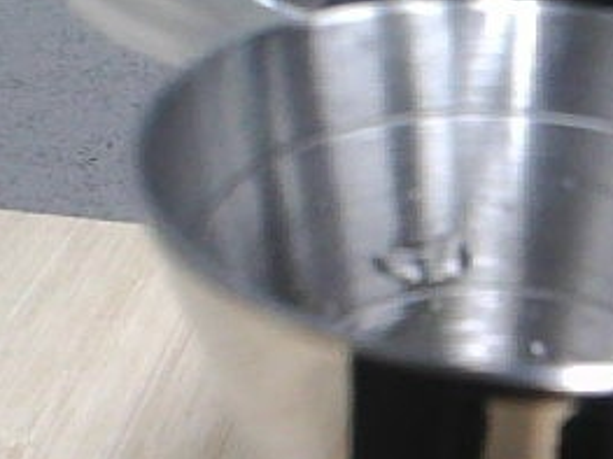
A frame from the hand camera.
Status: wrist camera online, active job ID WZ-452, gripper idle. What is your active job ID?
The active job ID is WZ-452.
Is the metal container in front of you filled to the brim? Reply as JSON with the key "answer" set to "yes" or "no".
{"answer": "no"}
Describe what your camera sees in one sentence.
A shiny metal container, open at the top, stands on a pale wood-look surface beside a speckled grey area, with another rounded, pale object partly visible at the top left.
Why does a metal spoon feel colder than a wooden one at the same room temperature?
Metal conducts heat away from your hand faster than wood does.
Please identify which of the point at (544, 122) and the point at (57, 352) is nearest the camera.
the point at (544, 122)
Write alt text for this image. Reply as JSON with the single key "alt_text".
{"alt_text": "Blurry close-up looking into an open, shiny metal container on a light wood-look surface"}
